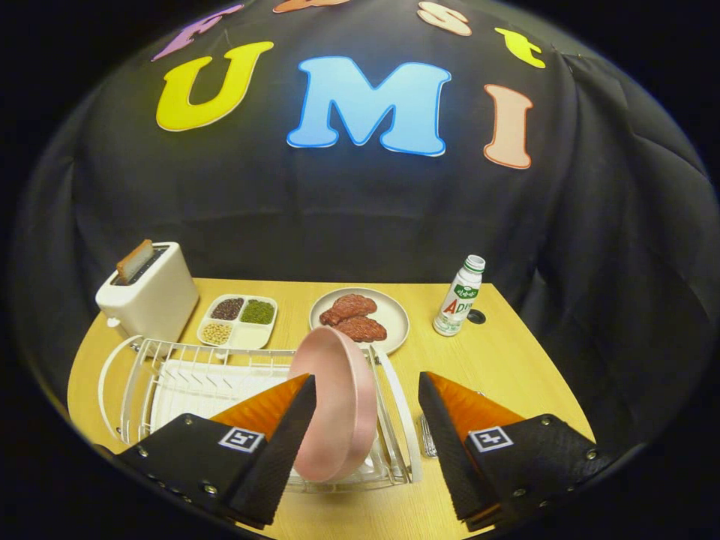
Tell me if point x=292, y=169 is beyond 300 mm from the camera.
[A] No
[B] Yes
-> B
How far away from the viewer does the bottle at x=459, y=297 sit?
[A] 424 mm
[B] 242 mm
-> A
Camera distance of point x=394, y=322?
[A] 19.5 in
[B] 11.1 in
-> A
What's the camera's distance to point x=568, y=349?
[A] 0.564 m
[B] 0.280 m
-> A
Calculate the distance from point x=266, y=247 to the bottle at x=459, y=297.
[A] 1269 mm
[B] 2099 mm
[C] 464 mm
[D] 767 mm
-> C
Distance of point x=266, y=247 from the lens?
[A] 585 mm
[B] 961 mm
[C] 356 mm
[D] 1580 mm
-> A
